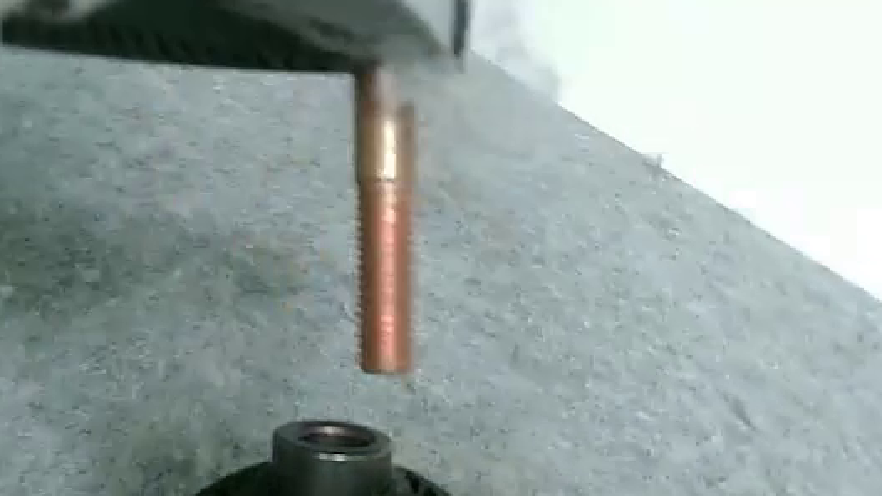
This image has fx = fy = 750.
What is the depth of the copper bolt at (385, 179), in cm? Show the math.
True size ≈ 4.8 cm
Opposite edges: (385, 71), (385, 372)
Size in pixels = 372 - 71 = 301 px
Depth = focal length × true size / size in pixels = 750 × 4.8 / 301 = 12.0 cm
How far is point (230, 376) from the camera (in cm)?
26.0
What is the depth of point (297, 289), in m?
0.30
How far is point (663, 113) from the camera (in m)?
0.46
